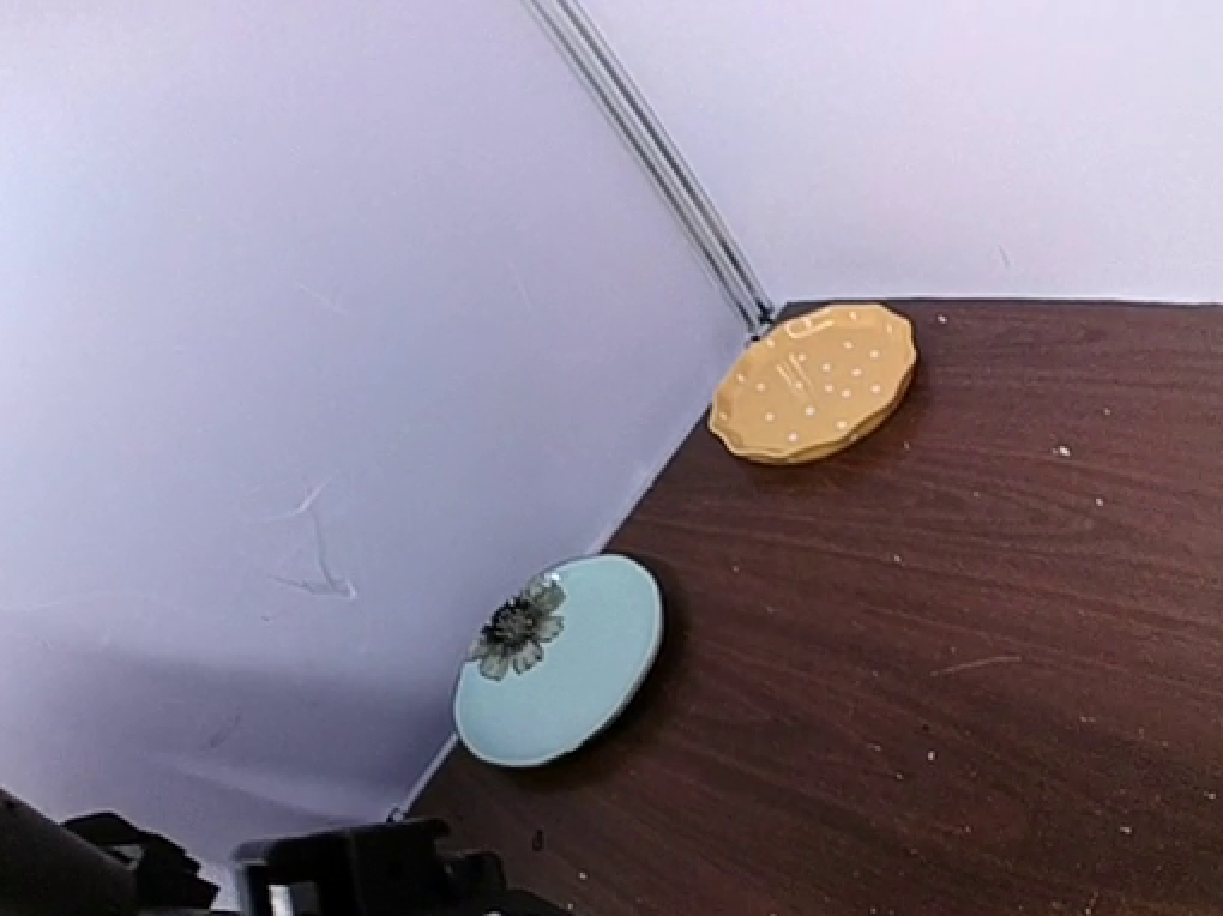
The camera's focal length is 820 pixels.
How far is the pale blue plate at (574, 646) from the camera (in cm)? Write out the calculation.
Actual size ≈ 19.5 cm
Edges: (464, 739), (656, 583)
Size in pixels = √((656 − 464)² + (739 − 583)²) = 247 px
Depth = focal length × actual size / size in pixels = 820 × 19.5 / 247 = 64.7 cm
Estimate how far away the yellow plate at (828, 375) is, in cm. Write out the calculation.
Actual size ≈ 19.3 cm
Edges: (715, 434), (913, 335)
Size in pixels = √((913 − 715)² + (434 − 335)²) = 221 px
Depth = focal length × actual size / size in pixels = 820 × 19.3 / 221 = 71.6 cm
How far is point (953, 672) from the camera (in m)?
0.45
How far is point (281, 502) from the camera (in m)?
0.61
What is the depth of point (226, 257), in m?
0.55
